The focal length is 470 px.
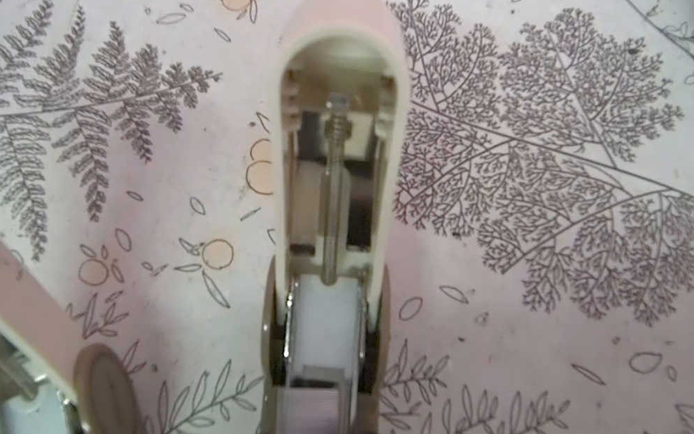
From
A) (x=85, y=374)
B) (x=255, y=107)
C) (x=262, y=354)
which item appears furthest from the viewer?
(x=255, y=107)

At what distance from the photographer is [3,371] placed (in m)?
0.092

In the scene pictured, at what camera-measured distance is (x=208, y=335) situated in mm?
123

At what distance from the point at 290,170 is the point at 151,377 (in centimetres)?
7.2

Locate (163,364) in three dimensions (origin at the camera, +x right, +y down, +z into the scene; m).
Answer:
(-0.047, 0.035, 0.120)

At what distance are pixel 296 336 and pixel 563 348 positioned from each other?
0.237 ft

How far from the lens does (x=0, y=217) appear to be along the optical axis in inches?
5.01

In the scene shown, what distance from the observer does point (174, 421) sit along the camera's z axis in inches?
4.61

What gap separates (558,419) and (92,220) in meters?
0.131

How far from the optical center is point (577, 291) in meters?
0.131

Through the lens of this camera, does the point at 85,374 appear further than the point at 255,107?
No

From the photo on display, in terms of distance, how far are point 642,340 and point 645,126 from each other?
0.191 ft

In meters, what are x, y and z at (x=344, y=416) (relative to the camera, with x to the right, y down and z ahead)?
(-0.001, 0.037, 0.098)

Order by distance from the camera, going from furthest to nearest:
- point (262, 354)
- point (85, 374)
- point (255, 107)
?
point (255, 107) → point (262, 354) → point (85, 374)

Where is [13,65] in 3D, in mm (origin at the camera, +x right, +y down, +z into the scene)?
(-105, -45, 140)

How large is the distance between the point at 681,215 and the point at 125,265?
15.4 cm

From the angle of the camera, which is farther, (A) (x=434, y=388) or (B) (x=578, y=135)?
(B) (x=578, y=135)

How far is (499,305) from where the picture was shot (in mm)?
129

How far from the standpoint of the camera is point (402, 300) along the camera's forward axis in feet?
0.419

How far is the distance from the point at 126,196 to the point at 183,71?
0.040 m

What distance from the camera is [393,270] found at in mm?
130

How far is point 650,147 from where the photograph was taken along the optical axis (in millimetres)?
143
